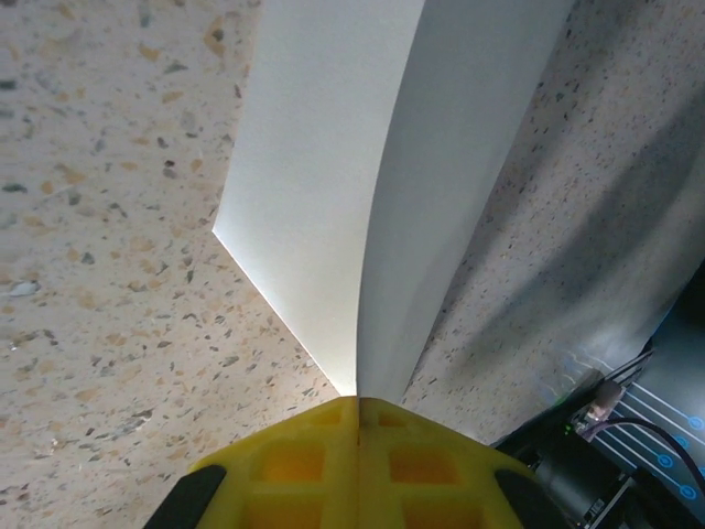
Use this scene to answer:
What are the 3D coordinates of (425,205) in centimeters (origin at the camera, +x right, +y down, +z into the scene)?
(2.3, -1.8, 13.3)

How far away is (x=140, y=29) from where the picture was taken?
0.224ft

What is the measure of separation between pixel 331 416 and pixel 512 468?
3.4 centimetres

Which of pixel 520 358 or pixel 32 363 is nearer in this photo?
pixel 32 363

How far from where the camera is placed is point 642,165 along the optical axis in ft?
0.764

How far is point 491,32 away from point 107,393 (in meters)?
0.132

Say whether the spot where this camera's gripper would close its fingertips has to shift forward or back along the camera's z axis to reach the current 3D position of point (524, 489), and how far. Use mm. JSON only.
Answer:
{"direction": "back", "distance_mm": 34}

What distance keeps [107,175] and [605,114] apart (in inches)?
7.34

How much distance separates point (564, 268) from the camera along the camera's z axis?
236 mm

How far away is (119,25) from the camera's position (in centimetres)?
6.6

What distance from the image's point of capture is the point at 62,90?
6.6 centimetres

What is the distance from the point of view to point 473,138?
132 millimetres

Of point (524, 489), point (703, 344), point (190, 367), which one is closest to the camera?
point (524, 489)

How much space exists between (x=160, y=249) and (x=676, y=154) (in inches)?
11.81

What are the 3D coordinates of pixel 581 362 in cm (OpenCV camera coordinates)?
(20.1, 8.6, 37.3)

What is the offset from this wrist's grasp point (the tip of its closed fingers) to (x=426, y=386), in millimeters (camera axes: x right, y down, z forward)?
(34, 23, 109)

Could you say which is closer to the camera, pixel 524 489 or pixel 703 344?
pixel 524 489

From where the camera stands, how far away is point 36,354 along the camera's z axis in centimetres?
8.4

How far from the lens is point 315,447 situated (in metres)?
0.071

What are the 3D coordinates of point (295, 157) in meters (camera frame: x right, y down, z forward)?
(-0.013, -0.024, 0.096)

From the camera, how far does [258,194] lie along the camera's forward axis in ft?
0.313

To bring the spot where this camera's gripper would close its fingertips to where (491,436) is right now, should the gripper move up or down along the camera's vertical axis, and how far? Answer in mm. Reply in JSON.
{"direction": "down", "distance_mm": 94}

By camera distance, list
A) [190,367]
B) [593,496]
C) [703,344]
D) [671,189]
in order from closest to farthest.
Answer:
[190,367] → [671,189] → [593,496] → [703,344]

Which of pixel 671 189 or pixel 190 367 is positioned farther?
pixel 671 189

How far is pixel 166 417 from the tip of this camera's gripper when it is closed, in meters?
0.054

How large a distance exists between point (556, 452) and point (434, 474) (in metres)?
0.374

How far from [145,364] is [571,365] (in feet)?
1.155
